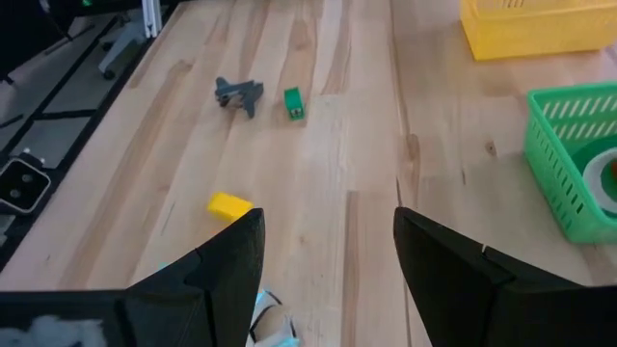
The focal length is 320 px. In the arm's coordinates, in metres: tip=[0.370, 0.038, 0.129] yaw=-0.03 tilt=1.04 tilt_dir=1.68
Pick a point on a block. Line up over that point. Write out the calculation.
Block: at (228, 206)
Where the gripper would land: (365, 320)
Offset right in the image ≈ -0.105 m
Offset up in the image ≈ 0.089 m
Image right, in the arm's axes = (cos(yaw), sin(yaw)) = (cos(-0.03), sin(-0.03)) = (1.000, -0.030)
Image up, in the arm's axes = (-sin(yaw), cos(yaw)) = (0.030, 1.000)
Move = offset right × image right + offset up × image up = -0.105 × (1.000, -0.030) + 0.089 × (0.030, 1.000) = (-0.102, 0.092) m
Goal = tip + move = (0.370, 0.038) + (-0.102, 0.092) = (0.268, 0.130) m
Distance to move = √((-0.102)² + 0.092²) = 0.137 m
Lined up before the move (within 0.02 m)? 0.137 ≥ 0.02, so no
